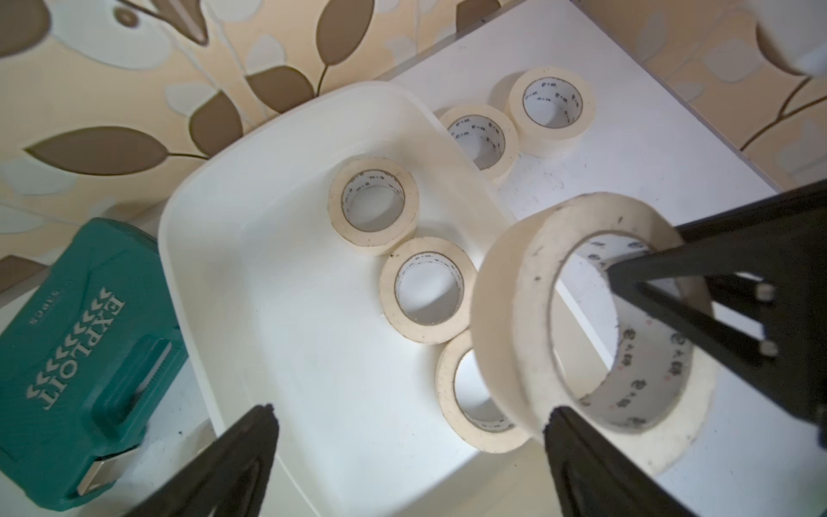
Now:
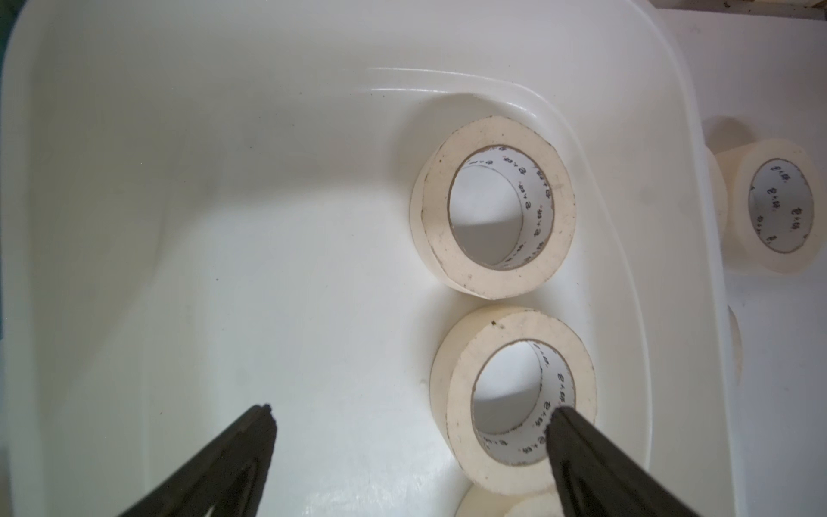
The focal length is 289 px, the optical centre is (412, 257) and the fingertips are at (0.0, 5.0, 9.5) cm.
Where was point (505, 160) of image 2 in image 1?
[371, 178]
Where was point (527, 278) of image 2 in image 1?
[401, 224]
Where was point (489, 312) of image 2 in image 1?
[390, 253]
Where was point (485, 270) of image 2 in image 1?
[376, 233]
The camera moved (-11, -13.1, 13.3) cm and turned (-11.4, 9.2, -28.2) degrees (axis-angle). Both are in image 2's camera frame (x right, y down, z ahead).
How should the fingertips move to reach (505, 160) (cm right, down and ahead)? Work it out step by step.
In image 1: (371, 178)
Lens distortion: small
With the camera's turn undone = (371, 178) rotated by (11.4, -9.2, 28.2) degrees = (381, 87)
Parallax in x = 381 - 505 = -124 px
Pixels from centre = 381 - 412 = -31 px
Depth = (focal length * move right - pixels from centre * move ahead) / parallax = (289 * (-11) - (-31) * 13.3) / (-124) = (-3179 - (-412.3)) / (-124) = -2766.7 / (-124) = 22.3 cm
Right of the camera: about 7.2 cm
Down from the camera: about -7.0 cm
Offset = (right, down, depth) - fingertips = (7.2, -7.0, 22.3) - (0.0, 5.0, 9.5) = (7.2, -12.0, 12.8) cm
Between the fingers? no
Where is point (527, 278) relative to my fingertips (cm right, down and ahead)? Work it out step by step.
In image 1: (401, 224)
Lens distortion: small
With the camera's turn undone = (401, 224) rotated by (11.4, -9.2, 28.2) degrees = (387, 152)
Parallax in x = 387 - 527 = -140 px
Pixels from centre = 387 - 412 = -25 px
Depth = (focal length * move right - pixels from centre * move ahead) / parallax = (289 * (-11) - (-25) * 13.3) / (-140) = (-3179 - (-332.5)) / (-140) = -2846.5 / (-140) = 20.3 cm
Right of the camera = (x - centre x) * depth / focal length = (527 - 412) * 20.3 / 289 = 8.1 cm
Down from the camera = (y - centre y) * depth / focal length = (278 - 257) * 20.3 / 289 = 1.5 cm
Offset = (right, down, depth) - fingertips = (8.1, 1.5, 20.3) - (0.0, 5.0, 9.5) = (8.1, -3.5, 10.8) cm
Between the fingers? no
